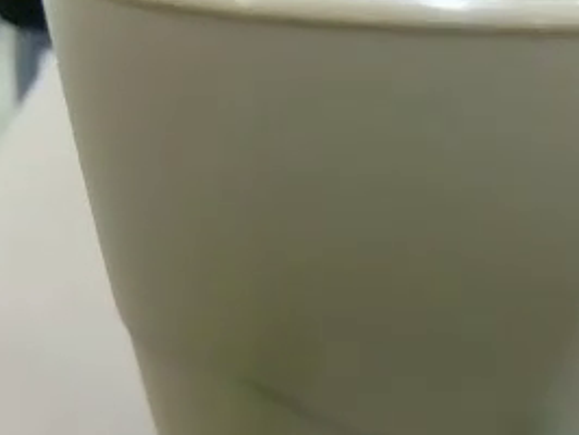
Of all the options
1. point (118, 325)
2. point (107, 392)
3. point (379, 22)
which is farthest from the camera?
point (118, 325)

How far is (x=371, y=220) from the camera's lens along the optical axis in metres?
0.07

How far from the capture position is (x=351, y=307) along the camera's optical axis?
7.1 centimetres

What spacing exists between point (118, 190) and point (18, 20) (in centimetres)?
253.9

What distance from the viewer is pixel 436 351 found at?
0.243 ft

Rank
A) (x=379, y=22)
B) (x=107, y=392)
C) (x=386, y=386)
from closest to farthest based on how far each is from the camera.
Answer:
(x=379, y=22), (x=386, y=386), (x=107, y=392)

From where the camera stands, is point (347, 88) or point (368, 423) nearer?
point (347, 88)

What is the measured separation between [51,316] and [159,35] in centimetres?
22.9

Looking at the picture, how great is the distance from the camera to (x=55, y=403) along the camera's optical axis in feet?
0.78

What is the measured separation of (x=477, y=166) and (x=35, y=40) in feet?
8.36

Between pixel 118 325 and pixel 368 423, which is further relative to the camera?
pixel 118 325

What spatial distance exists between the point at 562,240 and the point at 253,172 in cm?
2.8

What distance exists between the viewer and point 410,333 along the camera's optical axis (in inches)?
2.85

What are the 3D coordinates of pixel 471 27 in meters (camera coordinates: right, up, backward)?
(0.013, 0.014, -0.054)

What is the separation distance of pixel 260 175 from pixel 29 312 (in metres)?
0.23

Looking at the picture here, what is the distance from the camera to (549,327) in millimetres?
75

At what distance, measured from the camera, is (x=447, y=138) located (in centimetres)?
6.0

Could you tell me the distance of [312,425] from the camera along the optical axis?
0.08 m

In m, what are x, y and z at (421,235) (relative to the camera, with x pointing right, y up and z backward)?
(0.011, -0.002, -0.065)

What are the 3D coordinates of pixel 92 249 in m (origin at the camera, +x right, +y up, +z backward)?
(-0.078, -0.012, -0.309)

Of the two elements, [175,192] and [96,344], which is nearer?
[175,192]

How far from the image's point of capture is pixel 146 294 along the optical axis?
0.09 metres

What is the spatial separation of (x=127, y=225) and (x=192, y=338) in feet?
0.04
